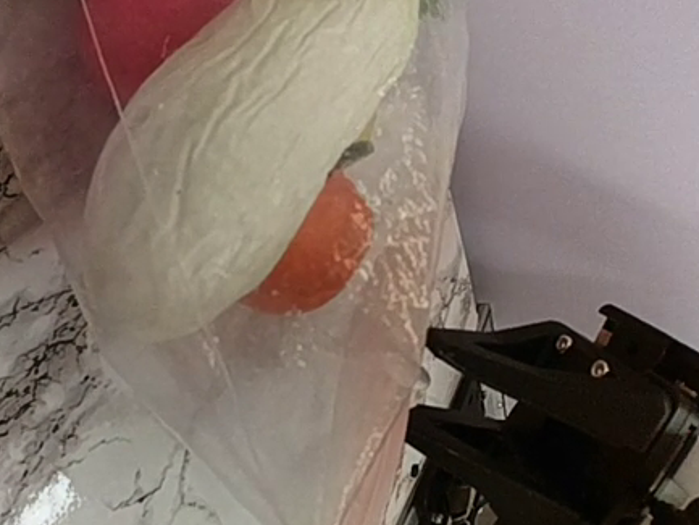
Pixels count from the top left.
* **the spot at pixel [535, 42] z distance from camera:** 0.517 meters.
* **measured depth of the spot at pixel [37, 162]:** 0.161 meters.
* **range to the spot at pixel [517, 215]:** 0.604 meters.
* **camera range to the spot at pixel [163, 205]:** 0.105 meters.
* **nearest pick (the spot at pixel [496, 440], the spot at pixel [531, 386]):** The spot at pixel [531, 386].
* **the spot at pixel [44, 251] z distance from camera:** 0.166 meters.
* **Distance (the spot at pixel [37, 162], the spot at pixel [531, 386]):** 0.173 meters.
